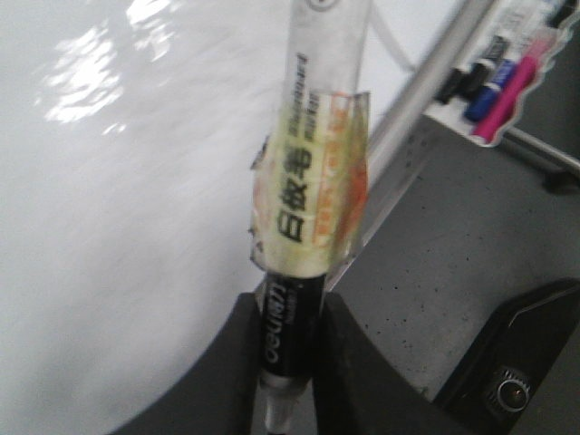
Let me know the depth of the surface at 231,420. 6.4 centimetres.
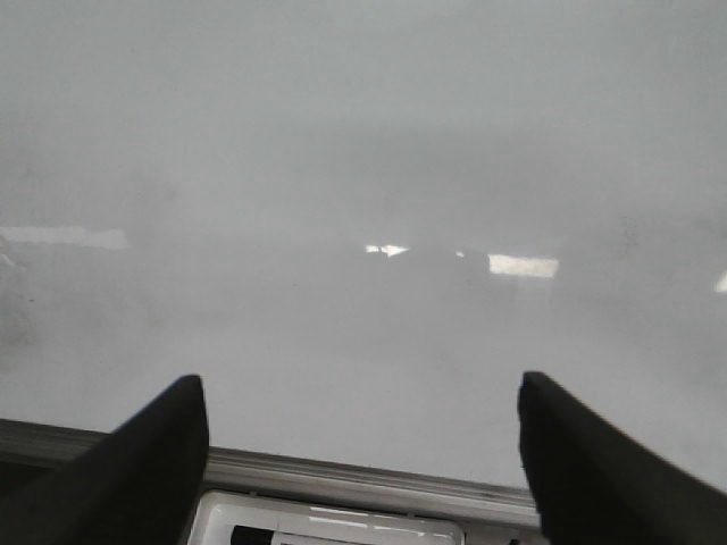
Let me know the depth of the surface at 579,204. 26.9 centimetres.
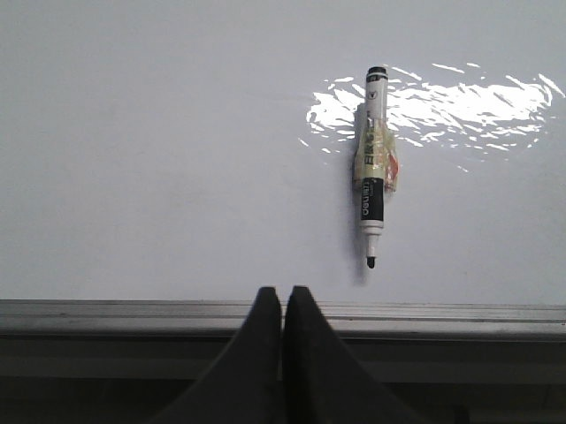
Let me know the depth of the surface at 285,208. 30.2 centimetres.
